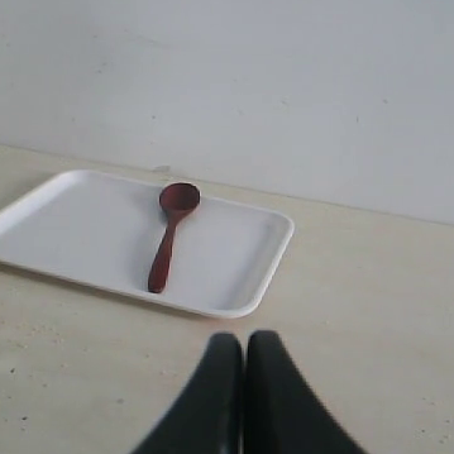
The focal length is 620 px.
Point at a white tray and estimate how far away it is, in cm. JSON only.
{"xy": [90, 227], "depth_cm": 59.7}
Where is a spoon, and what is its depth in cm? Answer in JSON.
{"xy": [180, 199], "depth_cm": 64.6}
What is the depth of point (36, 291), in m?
0.497
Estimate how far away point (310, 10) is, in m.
0.613
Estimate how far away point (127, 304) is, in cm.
49.5
